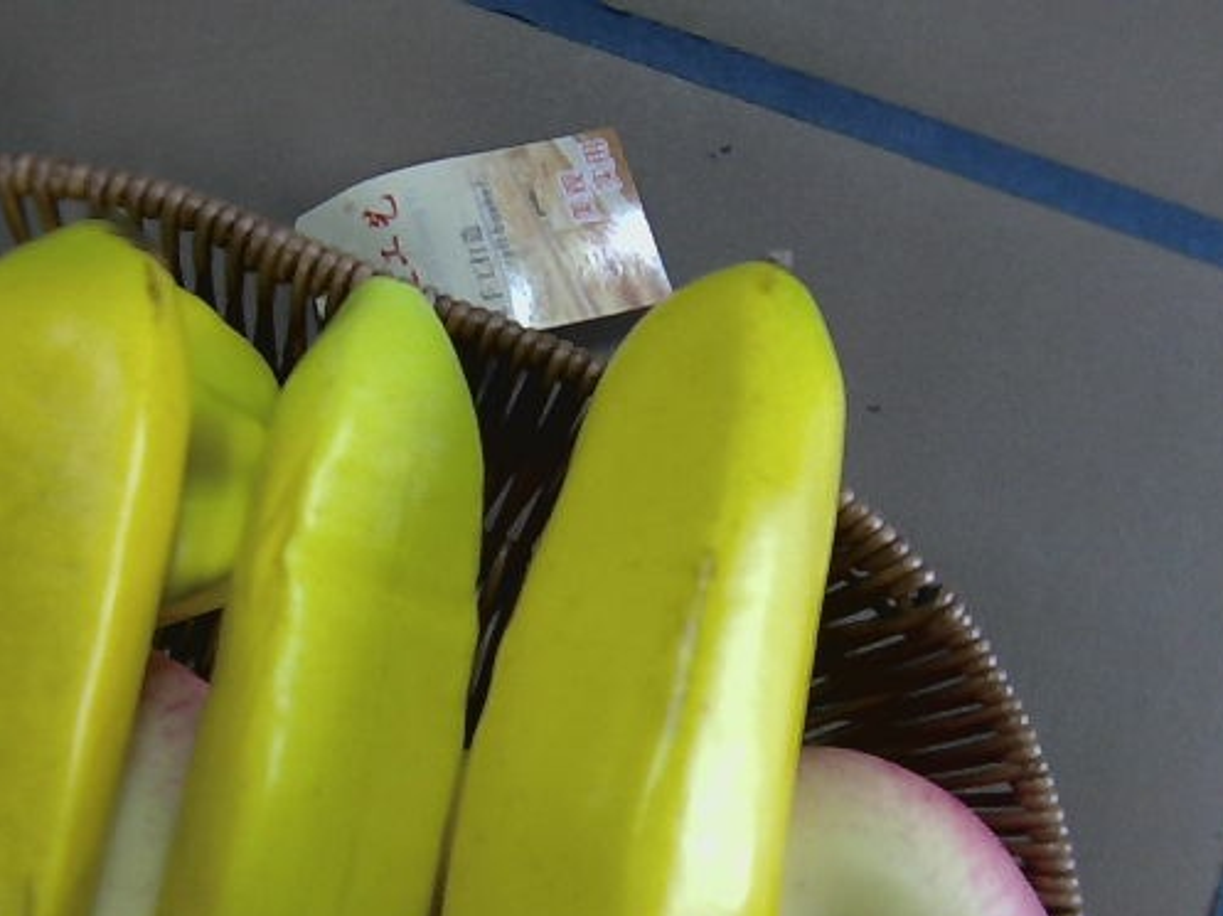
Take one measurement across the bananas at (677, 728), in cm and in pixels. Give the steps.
Physical span ≈ 4.1 cm
Opposite edges: (485, 710), (801, 741)
Apparent span = sqrt((801 - 485)^2 + (741 - 710)^2) = 318 px
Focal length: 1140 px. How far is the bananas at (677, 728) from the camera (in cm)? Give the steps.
Depth = focal length * physical span / apparent span = 1140 * 4.1 / 318 = 14.7 cm
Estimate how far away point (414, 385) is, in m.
0.167
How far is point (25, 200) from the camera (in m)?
0.199
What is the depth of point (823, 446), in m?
0.156
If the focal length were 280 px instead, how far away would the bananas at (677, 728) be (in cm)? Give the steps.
Depth = focal length * physical span / apparent span = 280 * 4.1 / 318 = 3.6 cm
